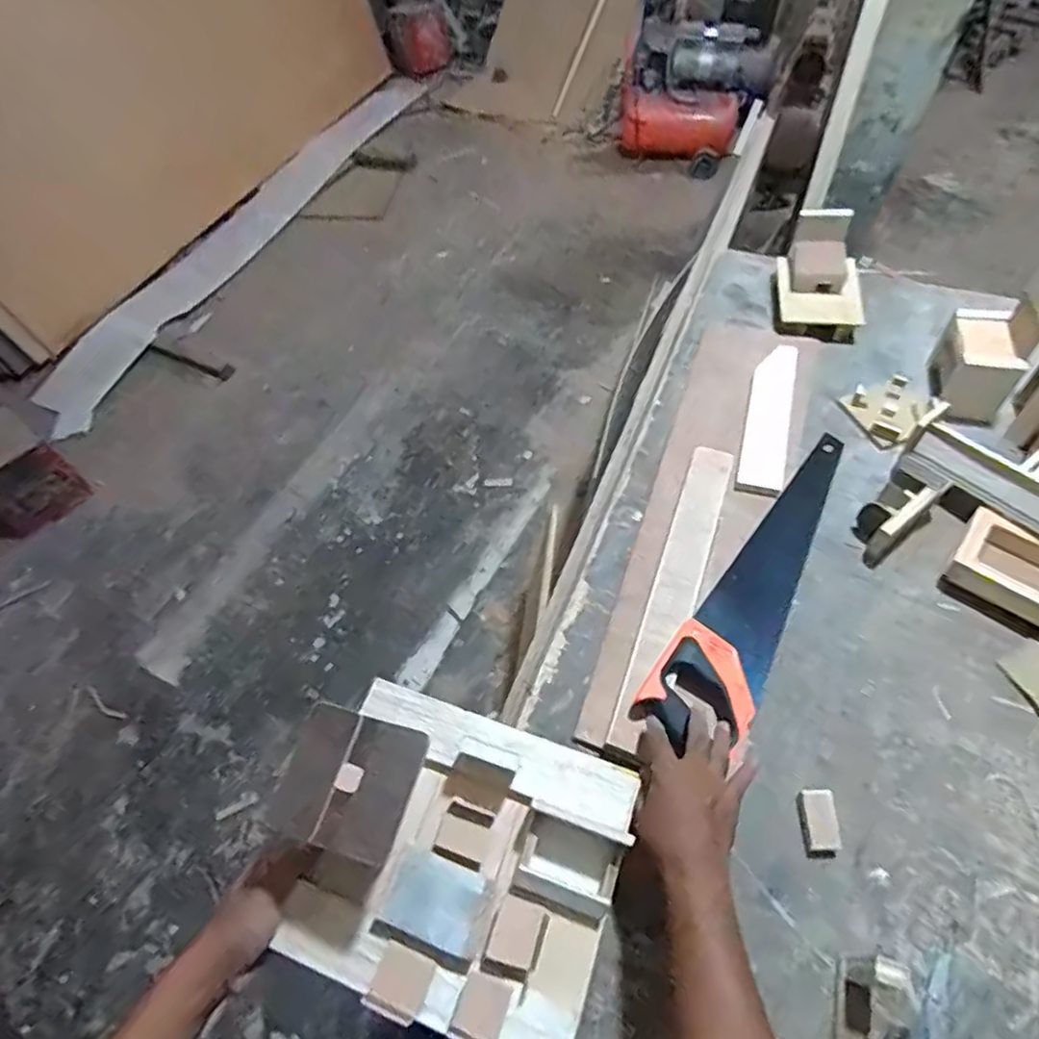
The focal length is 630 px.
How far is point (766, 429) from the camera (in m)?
0.91
